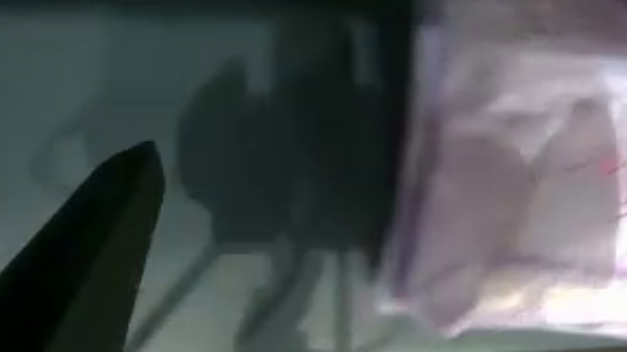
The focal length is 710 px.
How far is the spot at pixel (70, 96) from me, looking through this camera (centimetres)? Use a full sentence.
The camera sees the spot at pixel (70, 96) at a depth of 24.9 cm.

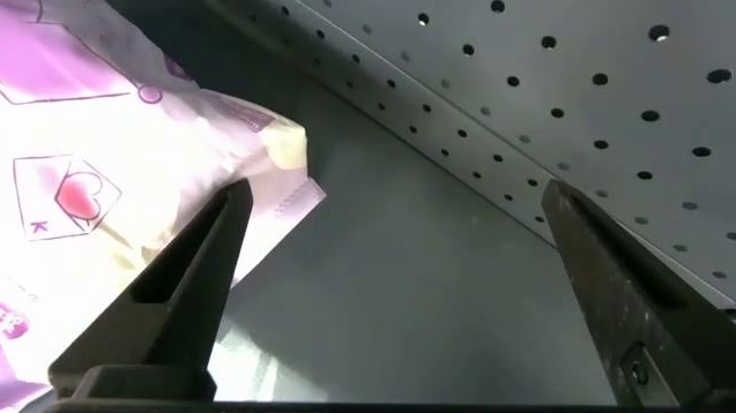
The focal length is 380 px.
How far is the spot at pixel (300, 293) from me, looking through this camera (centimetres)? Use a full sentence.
The camera sees the spot at pixel (300, 293) at a depth of 20.2 cm.

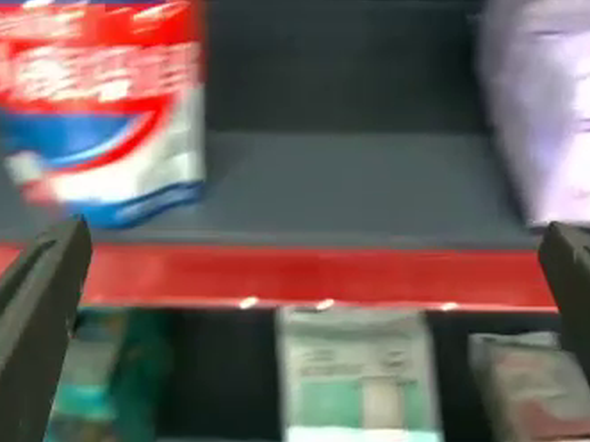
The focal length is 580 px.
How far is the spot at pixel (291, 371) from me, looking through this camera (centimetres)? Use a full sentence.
The camera sees the spot at pixel (291, 371) at a depth of 62.9 cm.

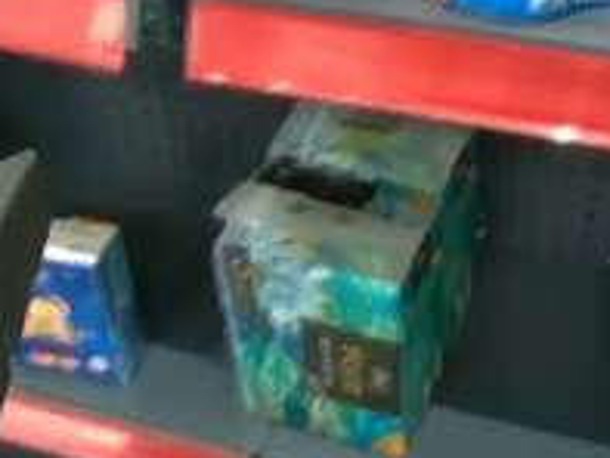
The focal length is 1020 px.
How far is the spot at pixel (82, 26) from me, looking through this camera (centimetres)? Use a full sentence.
The camera sees the spot at pixel (82, 26) at a depth of 49.1 cm.

